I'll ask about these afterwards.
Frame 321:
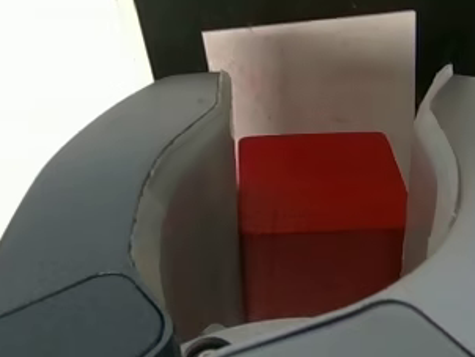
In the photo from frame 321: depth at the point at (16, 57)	19.0cm
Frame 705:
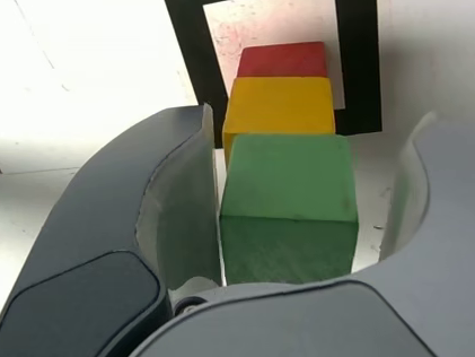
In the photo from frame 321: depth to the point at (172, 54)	18.4cm
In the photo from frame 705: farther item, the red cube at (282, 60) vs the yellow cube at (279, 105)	the red cube
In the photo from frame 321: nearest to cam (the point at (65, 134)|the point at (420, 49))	the point at (420, 49)
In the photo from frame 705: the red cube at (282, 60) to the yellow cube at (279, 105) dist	4.2cm
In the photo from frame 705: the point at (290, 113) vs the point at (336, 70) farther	the point at (336, 70)
